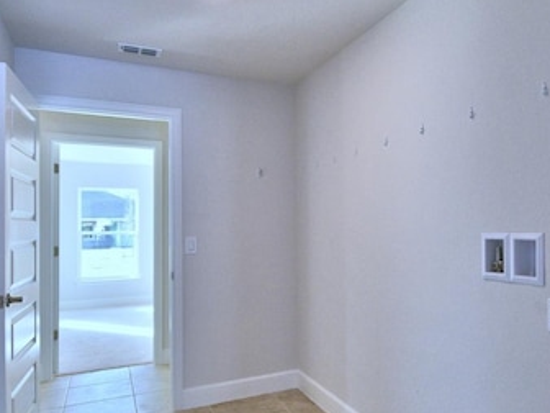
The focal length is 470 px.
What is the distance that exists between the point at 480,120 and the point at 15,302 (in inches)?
93.1

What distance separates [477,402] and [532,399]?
0.32 meters

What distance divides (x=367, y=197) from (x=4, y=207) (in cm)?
183

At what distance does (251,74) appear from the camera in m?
3.72

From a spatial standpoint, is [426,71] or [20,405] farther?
[20,405]

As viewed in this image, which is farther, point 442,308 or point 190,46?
point 190,46

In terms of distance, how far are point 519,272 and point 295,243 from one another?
2.41 meters

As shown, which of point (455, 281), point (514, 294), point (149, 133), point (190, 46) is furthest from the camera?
point (149, 133)

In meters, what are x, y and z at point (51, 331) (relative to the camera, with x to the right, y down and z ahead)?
(-1.94, 1.13, 4.66)

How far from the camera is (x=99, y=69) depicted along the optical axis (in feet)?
11.7

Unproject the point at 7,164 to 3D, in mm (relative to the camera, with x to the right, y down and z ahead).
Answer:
(-1241, -198, 2539)

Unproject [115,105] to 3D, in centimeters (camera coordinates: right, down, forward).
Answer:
(-107, -70, 356)

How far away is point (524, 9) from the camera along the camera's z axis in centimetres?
163

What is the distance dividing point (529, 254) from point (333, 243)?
1745mm

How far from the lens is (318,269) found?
351cm

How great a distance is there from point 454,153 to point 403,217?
526 mm

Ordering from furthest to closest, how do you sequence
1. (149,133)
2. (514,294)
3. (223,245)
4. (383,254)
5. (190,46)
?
(149,133) → (223,245) → (190,46) → (383,254) → (514,294)

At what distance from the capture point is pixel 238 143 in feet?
12.5

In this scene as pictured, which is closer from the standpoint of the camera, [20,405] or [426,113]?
[426,113]

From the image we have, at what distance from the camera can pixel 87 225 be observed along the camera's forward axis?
8.92m

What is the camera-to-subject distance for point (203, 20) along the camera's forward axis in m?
2.78

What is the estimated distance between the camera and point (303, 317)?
12.3ft

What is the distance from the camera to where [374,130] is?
2.73 m
